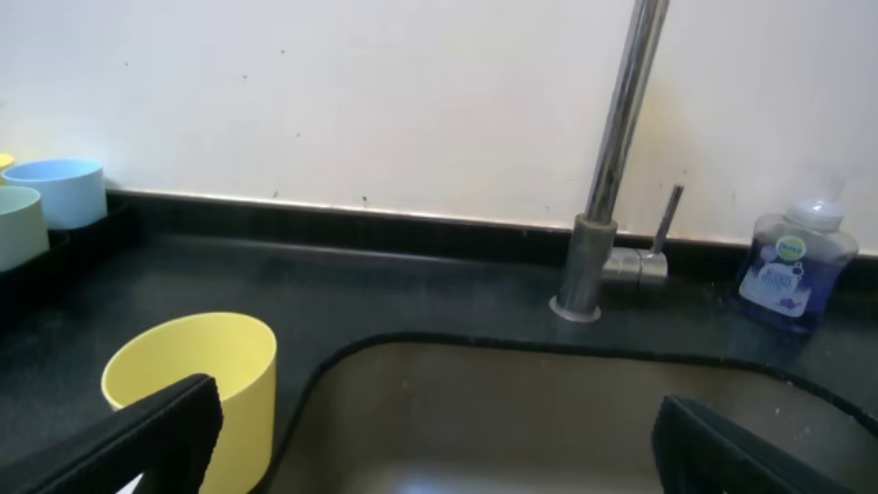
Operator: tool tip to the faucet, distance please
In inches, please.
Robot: 13.2 inches
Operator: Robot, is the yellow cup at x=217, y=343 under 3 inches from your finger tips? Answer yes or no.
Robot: no
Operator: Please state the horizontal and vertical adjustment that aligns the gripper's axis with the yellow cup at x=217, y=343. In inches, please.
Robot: 5.1 inches left and 3.8 inches down
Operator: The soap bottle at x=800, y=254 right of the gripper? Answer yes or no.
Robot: yes
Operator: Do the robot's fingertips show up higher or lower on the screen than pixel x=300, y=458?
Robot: higher
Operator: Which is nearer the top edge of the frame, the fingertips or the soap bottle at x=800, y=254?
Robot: the soap bottle at x=800, y=254
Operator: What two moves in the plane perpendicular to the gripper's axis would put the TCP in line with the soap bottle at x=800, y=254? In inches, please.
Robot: 12.7 inches right and 4.7 inches down
